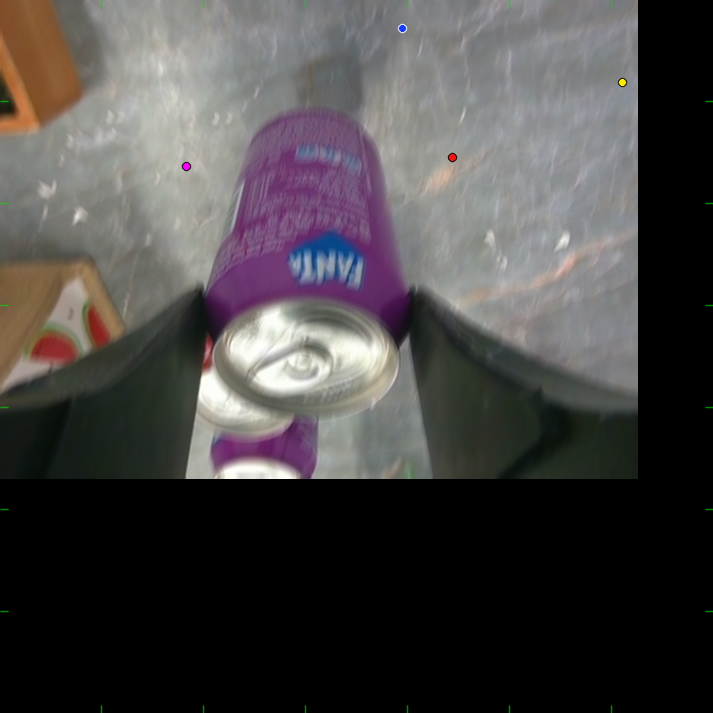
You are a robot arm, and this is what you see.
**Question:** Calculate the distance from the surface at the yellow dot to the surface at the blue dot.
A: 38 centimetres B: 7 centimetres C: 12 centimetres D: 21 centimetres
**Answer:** C

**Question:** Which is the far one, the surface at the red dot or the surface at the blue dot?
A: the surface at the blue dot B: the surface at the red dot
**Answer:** B

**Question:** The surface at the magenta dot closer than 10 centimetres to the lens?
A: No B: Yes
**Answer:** A

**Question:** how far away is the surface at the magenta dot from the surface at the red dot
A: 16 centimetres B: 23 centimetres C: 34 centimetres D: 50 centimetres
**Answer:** A

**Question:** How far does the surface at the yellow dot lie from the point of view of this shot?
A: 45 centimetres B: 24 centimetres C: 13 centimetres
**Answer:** B

